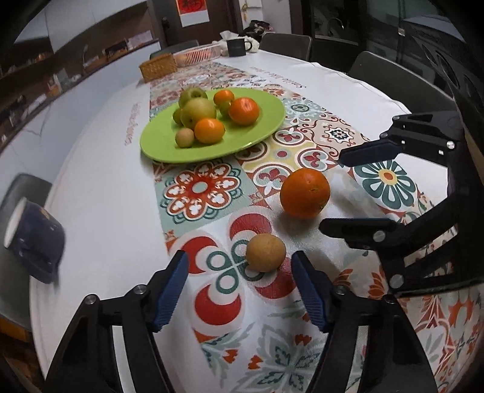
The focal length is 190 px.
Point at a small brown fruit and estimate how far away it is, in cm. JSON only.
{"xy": [265, 252], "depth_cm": 11.9}
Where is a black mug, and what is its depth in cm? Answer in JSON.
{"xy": [237, 47], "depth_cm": 62.1}
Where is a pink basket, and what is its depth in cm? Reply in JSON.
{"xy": [198, 53], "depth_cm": 62.3}
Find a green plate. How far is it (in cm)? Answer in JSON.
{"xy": [257, 133], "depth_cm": 20.6}
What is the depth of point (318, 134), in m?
0.222
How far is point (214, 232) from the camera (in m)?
0.157
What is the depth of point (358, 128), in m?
0.227
